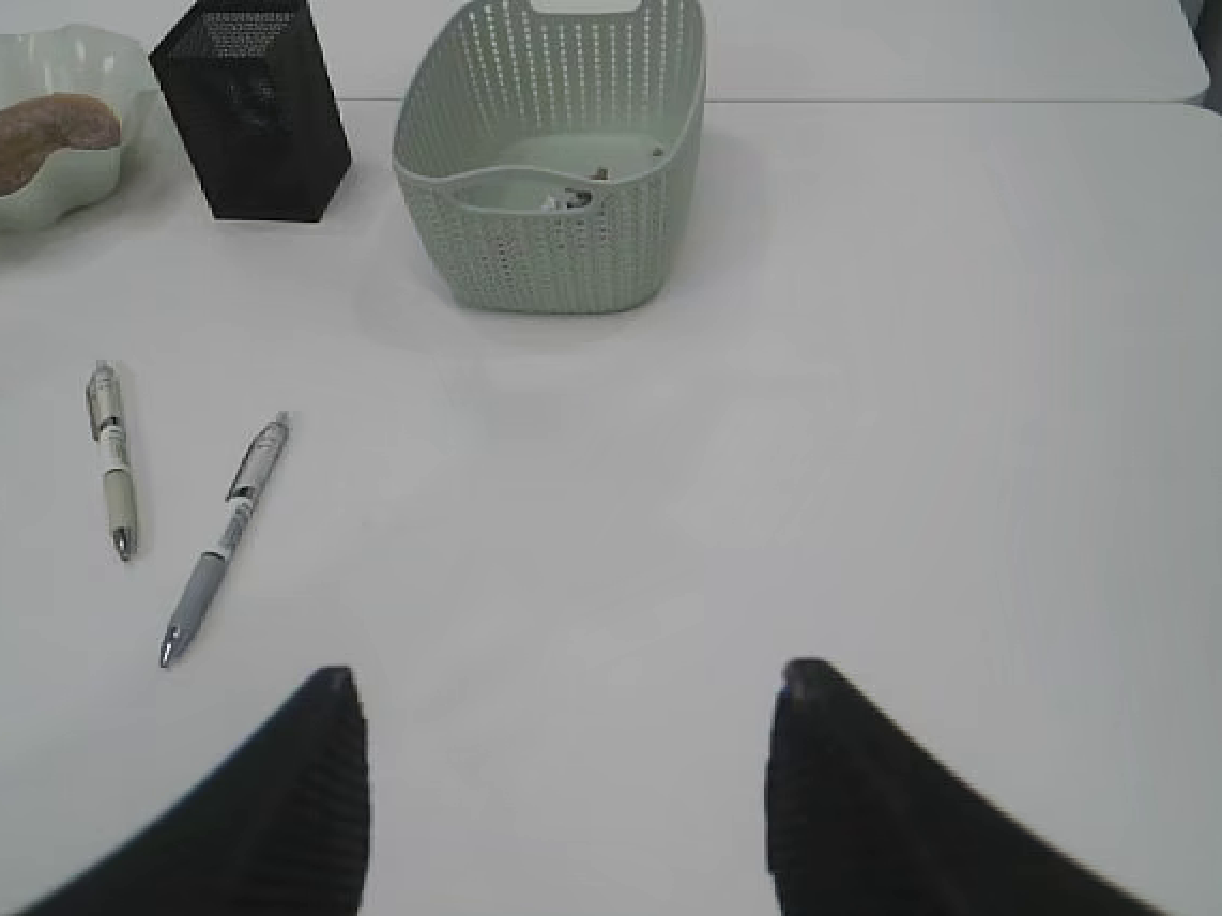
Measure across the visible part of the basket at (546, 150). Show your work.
Actual size ~ 15.6 cm
Edges: (394, 156), (696, 156)
Size in pixels = 696 - 394 = 302 px
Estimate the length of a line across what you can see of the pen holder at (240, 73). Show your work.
Actual size ~ 9.4 cm
Edges: (181, 133), (331, 89)
Size in pixels = sqrt((331 - 181)**2 + (133 - 89)**2) = 156 px
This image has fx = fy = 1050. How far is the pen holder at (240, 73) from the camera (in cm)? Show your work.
Depth = focal length * actual size / size in pixels = 1050 * 9.4 / 156 = 63.3 cm
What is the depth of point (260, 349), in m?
0.584
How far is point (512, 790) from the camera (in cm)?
39.8
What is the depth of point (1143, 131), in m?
0.635
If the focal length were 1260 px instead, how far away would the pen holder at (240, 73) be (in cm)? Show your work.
Depth = focal length * actual size / size in pixels = 1260 * 9.4 / 156 = 75.9 cm
